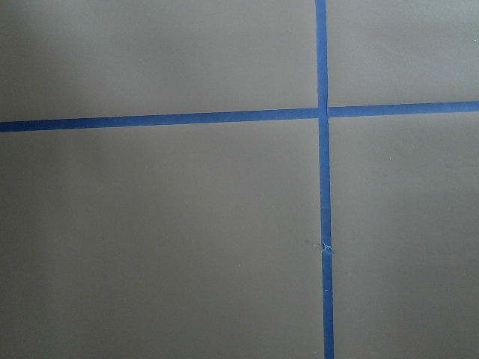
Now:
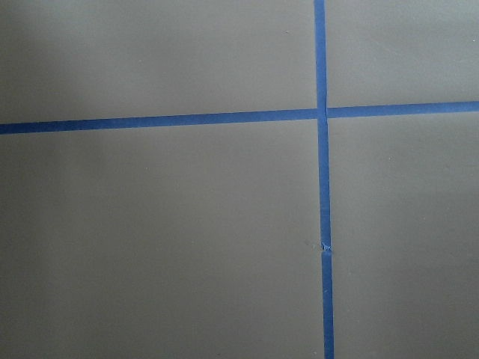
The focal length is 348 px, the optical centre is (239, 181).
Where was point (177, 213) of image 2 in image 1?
[177, 212]
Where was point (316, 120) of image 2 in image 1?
[317, 120]
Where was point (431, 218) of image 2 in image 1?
[432, 217]
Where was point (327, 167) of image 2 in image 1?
[328, 167]
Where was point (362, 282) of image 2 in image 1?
[362, 282]
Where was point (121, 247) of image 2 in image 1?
[121, 246]
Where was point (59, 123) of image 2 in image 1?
[60, 121]
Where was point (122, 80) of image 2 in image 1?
[123, 78]
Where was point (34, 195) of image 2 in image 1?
[34, 193]
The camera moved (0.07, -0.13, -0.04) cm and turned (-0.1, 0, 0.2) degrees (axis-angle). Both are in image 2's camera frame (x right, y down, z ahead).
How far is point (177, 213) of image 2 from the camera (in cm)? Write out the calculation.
Match in image 1: (177, 212)
Lens distortion: small
Without the rotation = (177, 212) rotated by (0.1, 0, -0.2) degrees = (177, 212)
Disparity in y = 212 − 213 = -1 px, too small to triangulate
Depth by eye ≈ 34.9 cm
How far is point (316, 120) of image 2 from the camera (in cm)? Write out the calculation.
Match in image 1: (317, 120)
Lens distortion: small
Without the rotation = (317, 120) rotated by (0.1, 0, -0.2) degrees = (317, 119)
Disparity in x = 317 − 316 = 1 px, too small to triangulate
Depth by eye ≈ 34.0 cm
